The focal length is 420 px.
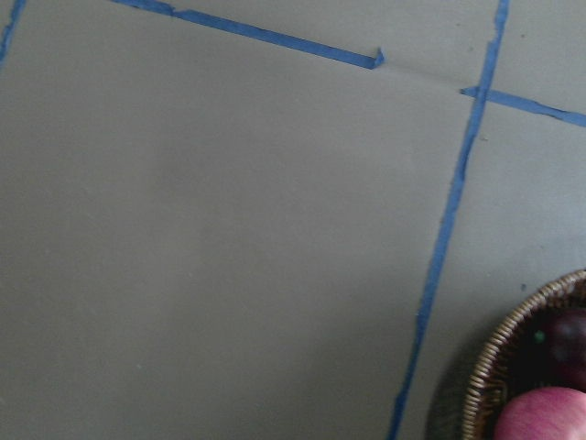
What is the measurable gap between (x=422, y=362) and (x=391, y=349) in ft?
0.086

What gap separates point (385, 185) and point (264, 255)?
11.4 cm

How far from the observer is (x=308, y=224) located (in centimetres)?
34.4

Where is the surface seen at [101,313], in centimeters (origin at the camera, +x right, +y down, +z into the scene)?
(-15.4, 7.6, 33.8)

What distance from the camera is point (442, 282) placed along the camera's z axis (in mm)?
340

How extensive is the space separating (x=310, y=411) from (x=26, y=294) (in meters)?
0.246

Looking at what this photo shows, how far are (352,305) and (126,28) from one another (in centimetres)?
29.7

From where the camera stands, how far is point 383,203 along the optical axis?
345 millimetres

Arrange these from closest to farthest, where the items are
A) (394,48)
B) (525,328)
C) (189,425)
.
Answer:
(525,328)
(189,425)
(394,48)

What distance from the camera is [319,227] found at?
1.128ft

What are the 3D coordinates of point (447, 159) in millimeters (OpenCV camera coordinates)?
(126, -49, 348)

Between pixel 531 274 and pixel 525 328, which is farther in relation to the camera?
pixel 531 274

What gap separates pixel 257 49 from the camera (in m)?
0.355

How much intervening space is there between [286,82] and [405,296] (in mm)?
200

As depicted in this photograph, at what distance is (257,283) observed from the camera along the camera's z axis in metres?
0.340

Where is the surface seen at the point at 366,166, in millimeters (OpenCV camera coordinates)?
(60, -43, 348)

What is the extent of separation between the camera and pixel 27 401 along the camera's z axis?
33.3 centimetres

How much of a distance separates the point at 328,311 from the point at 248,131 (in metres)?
0.160

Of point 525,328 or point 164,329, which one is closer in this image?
point 525,328

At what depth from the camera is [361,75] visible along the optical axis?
35.3 centimetres

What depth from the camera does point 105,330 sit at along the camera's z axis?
0.337 m

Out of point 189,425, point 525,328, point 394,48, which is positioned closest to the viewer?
point 525,328

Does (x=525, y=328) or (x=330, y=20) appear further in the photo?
(x=330, y=20)
